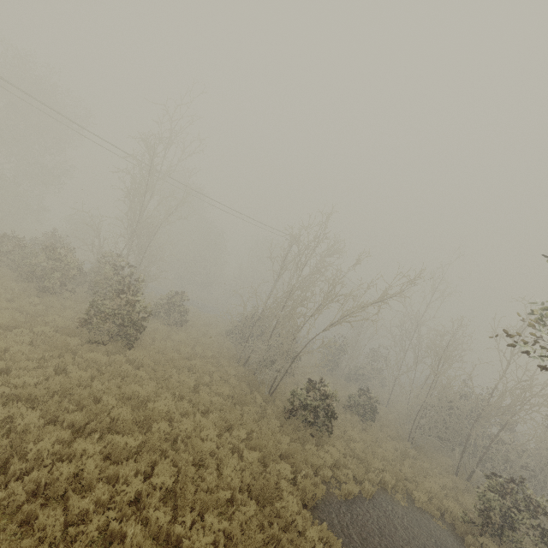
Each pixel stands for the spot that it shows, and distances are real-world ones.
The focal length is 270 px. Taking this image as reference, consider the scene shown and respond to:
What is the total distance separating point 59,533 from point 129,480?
2014 millimetres

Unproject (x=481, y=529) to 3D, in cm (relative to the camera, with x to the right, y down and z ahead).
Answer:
(761, 936, 1004)

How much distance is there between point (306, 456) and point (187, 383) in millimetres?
5734

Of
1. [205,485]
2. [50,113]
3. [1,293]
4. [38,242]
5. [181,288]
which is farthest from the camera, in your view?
[181,288]

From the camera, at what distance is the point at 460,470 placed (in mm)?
15055

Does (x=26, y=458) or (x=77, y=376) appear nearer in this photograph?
(x=26, y=458)

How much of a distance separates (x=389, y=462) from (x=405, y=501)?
2854 millimetres

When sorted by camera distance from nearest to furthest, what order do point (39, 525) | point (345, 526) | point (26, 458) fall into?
1. point (39, 525)
2. point (26, 458)
3. point (345, 526)

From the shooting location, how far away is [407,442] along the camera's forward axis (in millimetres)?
16828

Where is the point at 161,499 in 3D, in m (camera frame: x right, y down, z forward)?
(-2.67, 5.36, 6.51)

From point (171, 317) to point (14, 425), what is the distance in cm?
1658

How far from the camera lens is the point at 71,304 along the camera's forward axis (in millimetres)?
15477

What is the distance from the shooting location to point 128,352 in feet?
40.9

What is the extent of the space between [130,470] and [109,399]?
2.86 m

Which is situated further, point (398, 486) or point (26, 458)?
point (398, 486)

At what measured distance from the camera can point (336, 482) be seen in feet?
34.0

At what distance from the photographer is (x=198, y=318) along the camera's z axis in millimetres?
27891

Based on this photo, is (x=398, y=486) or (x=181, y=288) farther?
(x=181, y=288)

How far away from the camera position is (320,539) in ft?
22.8

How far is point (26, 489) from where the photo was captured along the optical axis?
5195 millimetres

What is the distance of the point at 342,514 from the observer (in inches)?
346
